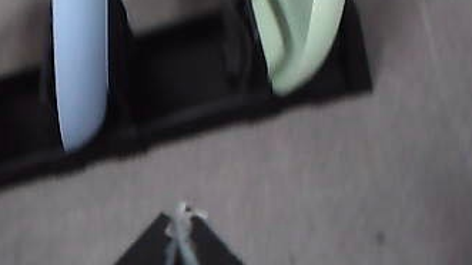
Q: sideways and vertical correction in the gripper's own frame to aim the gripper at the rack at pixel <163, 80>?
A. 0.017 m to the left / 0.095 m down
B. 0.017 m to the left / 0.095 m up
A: A
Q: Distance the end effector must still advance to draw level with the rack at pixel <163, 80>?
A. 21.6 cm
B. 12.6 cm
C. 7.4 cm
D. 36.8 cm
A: D
